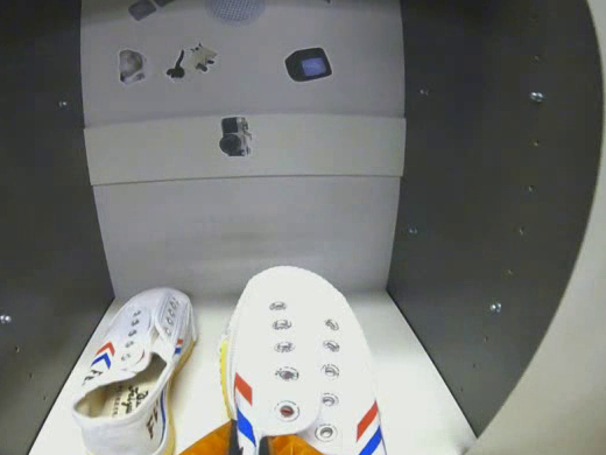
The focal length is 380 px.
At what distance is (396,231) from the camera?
0.441 metres

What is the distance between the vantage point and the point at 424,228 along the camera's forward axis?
1.209 ft

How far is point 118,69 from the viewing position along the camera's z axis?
0.340 meters

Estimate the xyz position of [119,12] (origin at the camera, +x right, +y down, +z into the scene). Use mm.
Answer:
(-184, -277, 317)

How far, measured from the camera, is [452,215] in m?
0.313

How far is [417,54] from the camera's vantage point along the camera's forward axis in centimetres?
34.0

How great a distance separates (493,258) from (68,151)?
385 mm

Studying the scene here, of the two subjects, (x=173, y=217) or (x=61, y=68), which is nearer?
(x=61, y=68)

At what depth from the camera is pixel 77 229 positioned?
1.093 feet

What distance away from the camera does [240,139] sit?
1.266 ft

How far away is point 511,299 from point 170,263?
0.354 metres

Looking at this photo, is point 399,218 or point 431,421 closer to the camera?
point 431,421

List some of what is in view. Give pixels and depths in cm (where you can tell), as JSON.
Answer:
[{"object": "white canvas shoe", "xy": [304, 372]}, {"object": "white shelf", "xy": [439, 414], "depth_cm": 26.0}]

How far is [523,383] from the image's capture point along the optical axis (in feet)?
0.567

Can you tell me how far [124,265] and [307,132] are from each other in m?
0.272

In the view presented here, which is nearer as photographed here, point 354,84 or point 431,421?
point 431,421

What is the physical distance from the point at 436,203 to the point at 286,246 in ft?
0.589

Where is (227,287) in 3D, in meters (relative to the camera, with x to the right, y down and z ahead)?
(-0.089, 0.082, 0.445)
